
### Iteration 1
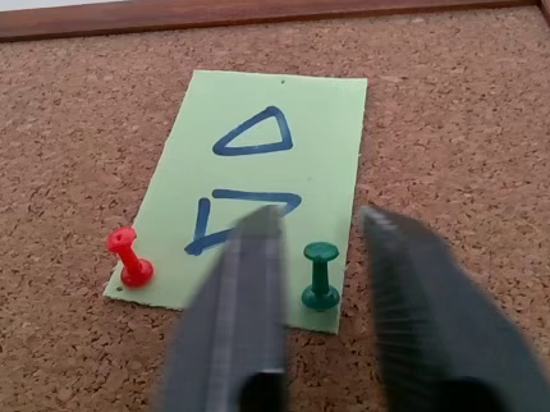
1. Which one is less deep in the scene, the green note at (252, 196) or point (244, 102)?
green note at (252, 196)
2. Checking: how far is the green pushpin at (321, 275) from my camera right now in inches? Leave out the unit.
4.1

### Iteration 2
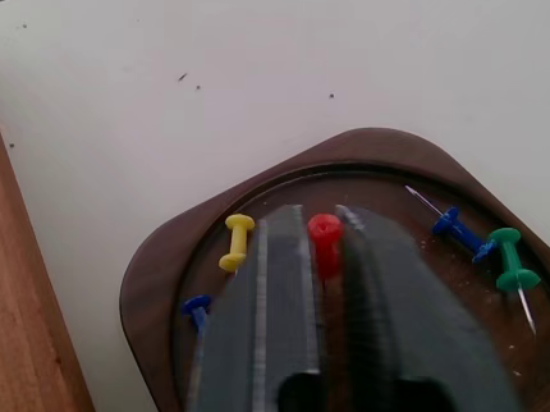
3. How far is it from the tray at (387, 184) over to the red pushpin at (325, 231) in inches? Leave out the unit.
1.7
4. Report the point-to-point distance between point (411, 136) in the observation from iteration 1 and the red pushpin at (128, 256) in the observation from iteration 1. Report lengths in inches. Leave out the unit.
3.1
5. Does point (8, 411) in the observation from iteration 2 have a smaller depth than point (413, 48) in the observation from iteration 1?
yes
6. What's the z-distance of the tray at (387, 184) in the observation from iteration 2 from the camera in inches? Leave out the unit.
5.3
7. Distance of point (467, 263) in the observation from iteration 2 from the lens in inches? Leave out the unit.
4.8
